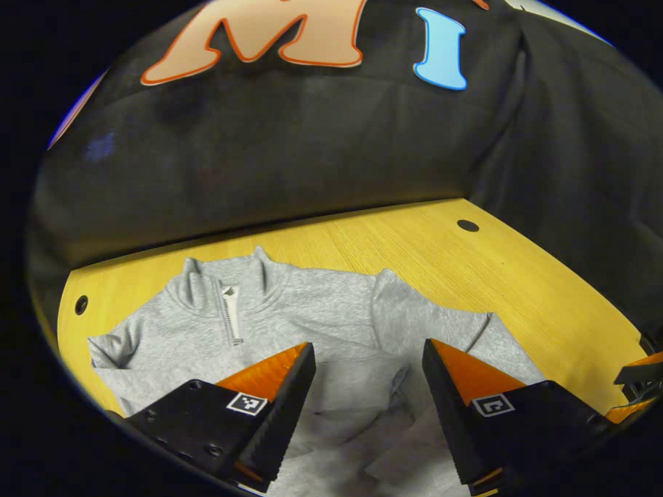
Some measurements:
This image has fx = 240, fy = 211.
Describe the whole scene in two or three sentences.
A grey sweatshirt with a high collar and a short zipper lies partly bunched up on a yellow wood-look table. Black fabric hangs behind the table with large colourful letters on it. Two black and orange gripper fingers with small square markers reach in from the bottom of the view.
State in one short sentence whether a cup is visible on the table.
No, there is no cup visible on the table.
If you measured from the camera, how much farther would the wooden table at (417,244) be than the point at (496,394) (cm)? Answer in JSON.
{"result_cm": 30}
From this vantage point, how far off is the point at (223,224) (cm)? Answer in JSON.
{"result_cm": 36}
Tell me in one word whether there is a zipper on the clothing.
Yes
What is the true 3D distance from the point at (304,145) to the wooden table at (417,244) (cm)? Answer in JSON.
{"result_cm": 25}
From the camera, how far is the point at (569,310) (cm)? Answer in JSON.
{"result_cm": 21}
